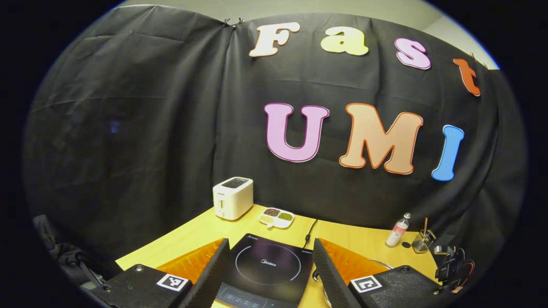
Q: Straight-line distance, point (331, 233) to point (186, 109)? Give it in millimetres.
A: 961 mm
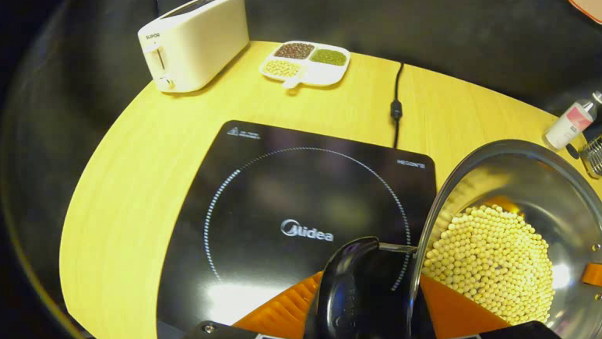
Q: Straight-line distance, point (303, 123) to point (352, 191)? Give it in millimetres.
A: 165 mm
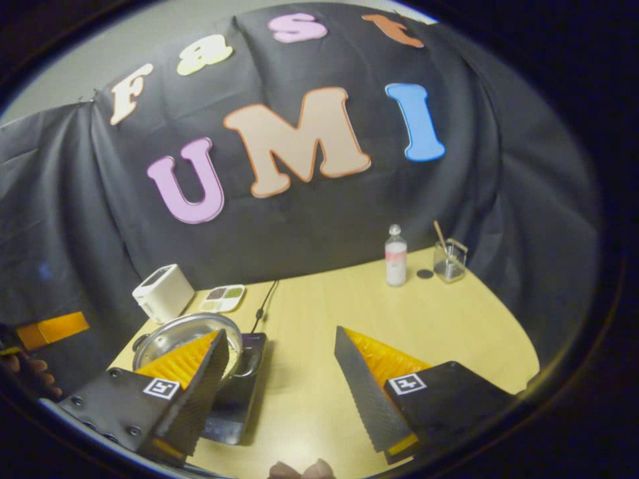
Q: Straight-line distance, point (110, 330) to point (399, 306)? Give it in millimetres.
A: 1082 mm
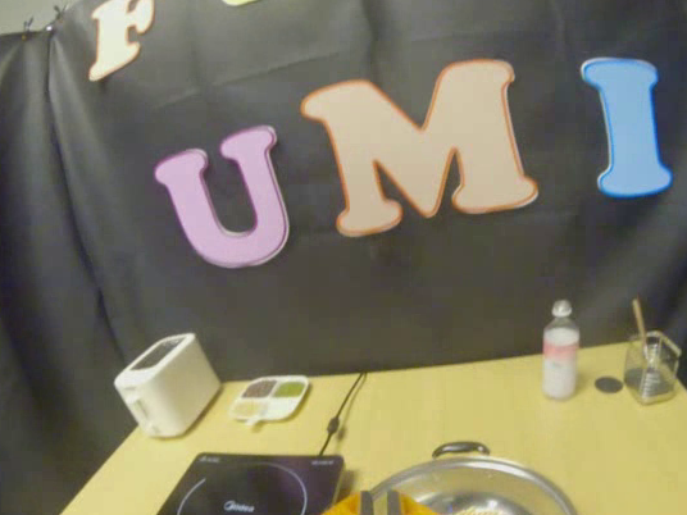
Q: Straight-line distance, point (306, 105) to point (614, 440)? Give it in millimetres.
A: 793 mm
